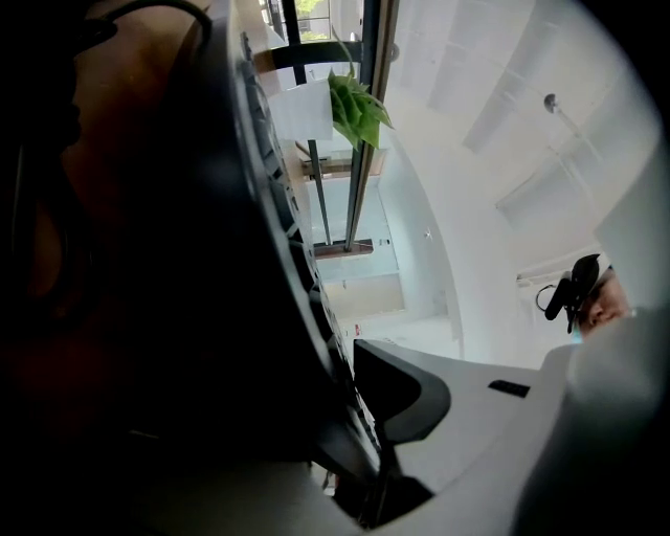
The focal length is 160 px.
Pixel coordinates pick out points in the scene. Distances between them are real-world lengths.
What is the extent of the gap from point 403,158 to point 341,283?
2630 mm

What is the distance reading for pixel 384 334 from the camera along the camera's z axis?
7.733 feet

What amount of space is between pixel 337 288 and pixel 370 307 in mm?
804

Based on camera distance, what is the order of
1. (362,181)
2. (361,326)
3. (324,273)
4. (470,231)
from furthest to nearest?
(324,273)
(361,326)
(470,231)
(362,181)

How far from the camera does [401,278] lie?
3.381 m

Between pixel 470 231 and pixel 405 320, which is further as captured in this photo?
pixel 405 320

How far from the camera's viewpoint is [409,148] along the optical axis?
2094 mm

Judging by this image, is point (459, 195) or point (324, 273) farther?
point (324, 273)

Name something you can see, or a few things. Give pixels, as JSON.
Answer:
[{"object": "keyboard", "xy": [293, 242]}]

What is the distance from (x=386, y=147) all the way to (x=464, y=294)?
10.095 feet

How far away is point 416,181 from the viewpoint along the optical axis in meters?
2.011

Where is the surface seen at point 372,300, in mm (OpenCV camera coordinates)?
(774, 793, 3315)

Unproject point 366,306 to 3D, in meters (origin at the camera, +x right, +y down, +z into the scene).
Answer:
(0.657, 0.898, 3.287)

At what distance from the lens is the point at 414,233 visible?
3.260m

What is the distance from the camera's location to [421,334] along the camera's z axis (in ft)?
6.349

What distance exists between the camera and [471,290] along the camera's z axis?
156.6 cm

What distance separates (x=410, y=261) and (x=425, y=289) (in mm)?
712

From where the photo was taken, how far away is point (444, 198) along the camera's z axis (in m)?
1.891
